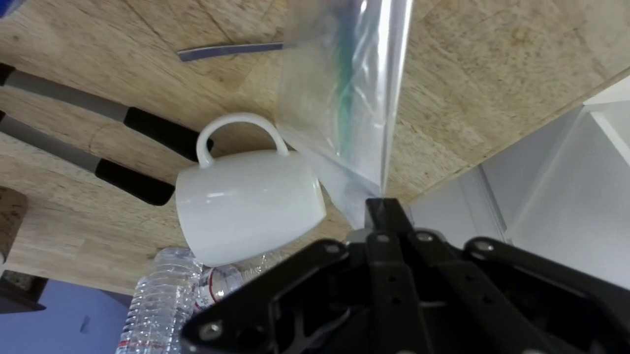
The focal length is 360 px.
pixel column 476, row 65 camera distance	11 inches
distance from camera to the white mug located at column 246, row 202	12 inches
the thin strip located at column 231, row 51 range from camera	10 inches
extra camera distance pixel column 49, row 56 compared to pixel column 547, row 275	6 inches
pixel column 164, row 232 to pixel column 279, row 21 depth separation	9 inches
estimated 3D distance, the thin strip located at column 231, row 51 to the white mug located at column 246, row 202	5 inches
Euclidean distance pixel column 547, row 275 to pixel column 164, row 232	18 inches
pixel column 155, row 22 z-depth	10 inches
